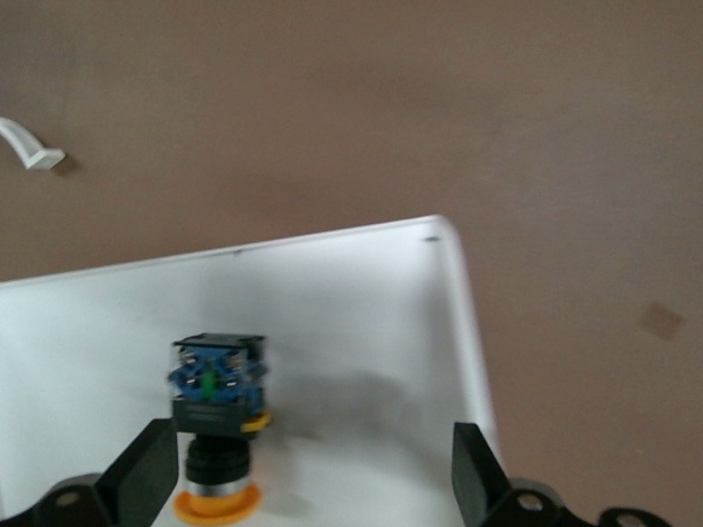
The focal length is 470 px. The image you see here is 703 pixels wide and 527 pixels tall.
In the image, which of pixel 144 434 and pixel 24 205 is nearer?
pixel 144 434

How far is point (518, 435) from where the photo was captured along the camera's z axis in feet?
1.381

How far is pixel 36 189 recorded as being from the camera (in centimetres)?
46.0

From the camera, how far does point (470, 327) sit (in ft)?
1.370

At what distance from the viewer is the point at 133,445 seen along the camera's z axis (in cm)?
13.5

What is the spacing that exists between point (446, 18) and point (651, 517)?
15.76 inches

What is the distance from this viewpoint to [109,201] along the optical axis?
1.480 ft

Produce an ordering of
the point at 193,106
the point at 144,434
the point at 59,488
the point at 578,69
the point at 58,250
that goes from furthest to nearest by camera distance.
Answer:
the point at 58,250, the point at 193,106, the point at 578,69, the point at 144,434, the point at 59,488

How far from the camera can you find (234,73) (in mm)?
425

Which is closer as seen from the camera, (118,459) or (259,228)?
(118,459)

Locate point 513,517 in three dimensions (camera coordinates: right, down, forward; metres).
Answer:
(0.034, 0.054, 0.099)

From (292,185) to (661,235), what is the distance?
31.9cm

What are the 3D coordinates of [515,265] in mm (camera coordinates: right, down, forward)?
(143, 2, 408)

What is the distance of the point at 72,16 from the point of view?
44.1cm

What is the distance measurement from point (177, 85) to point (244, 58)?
6.8 cm

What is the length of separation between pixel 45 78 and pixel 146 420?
0.342 meters

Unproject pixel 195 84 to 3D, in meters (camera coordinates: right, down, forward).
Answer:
(-0.144, -0.166, 0.430)

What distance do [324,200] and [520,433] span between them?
0.898 feet

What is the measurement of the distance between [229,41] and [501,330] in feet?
1.171

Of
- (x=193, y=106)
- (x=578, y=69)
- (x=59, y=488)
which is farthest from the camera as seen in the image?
(x=193, y=106)

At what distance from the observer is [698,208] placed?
0.385 meters

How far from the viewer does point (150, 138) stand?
44.0cm

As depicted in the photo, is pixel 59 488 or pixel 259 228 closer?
pixel 59 488
